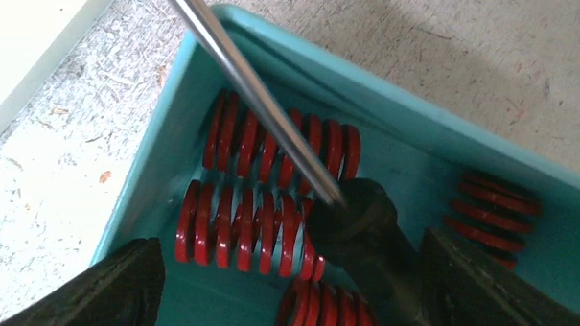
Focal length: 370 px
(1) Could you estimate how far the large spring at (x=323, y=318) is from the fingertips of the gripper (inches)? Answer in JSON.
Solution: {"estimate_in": 2.3}
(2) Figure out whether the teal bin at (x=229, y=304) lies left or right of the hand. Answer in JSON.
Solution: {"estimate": "left"}
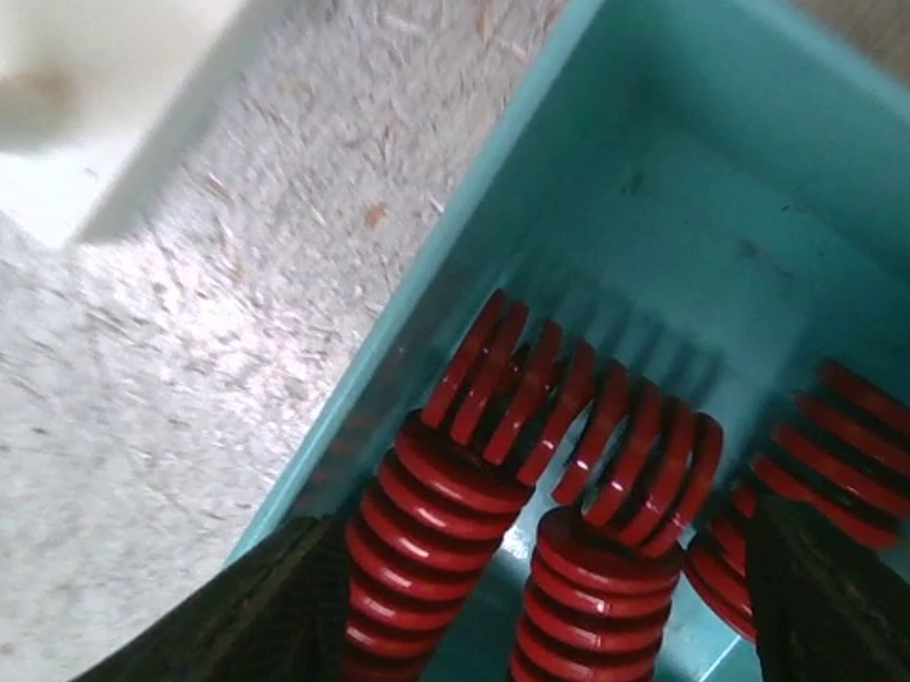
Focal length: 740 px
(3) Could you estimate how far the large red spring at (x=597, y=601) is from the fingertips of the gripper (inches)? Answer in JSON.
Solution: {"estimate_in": 2.0}
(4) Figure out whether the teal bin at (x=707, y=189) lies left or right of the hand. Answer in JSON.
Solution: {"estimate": "right"}
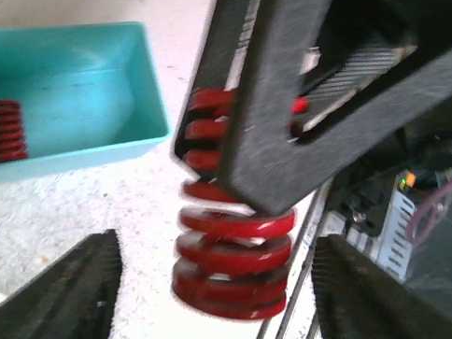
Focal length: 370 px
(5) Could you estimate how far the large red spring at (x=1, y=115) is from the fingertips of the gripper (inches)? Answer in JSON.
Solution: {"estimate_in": 10.5}
